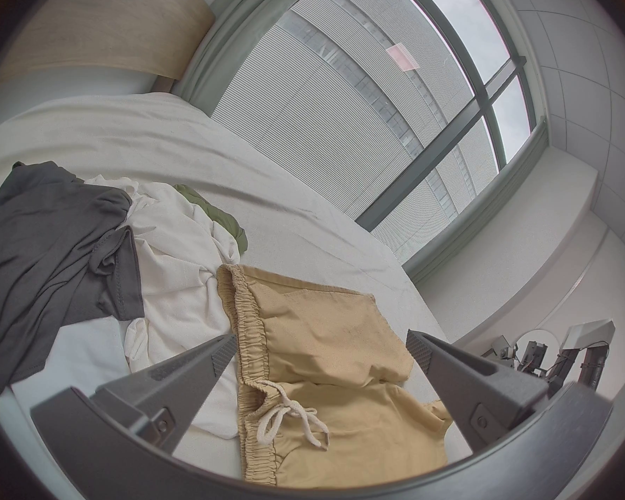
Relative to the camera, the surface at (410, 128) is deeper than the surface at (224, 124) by 0.22 m.
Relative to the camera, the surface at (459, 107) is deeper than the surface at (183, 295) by 0.82 m.
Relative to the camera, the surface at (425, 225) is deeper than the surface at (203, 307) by 1.39 m.
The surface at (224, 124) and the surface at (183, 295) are 1.13 m apart.
